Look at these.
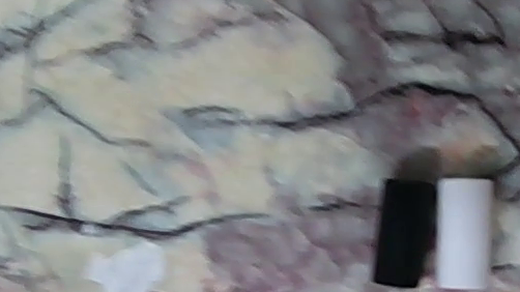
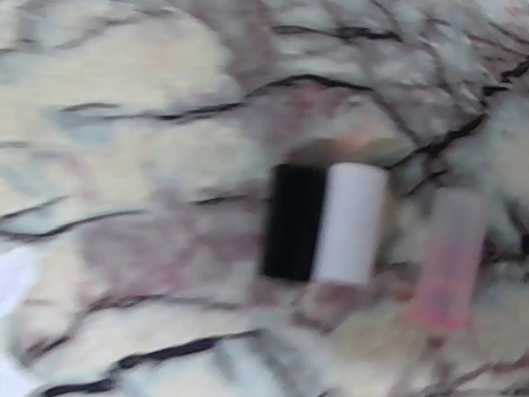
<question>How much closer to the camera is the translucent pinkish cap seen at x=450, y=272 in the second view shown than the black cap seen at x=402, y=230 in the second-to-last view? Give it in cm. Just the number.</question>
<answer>3.9</answer>
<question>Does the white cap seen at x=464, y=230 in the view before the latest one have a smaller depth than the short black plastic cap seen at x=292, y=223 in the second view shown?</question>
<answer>nope</answer>
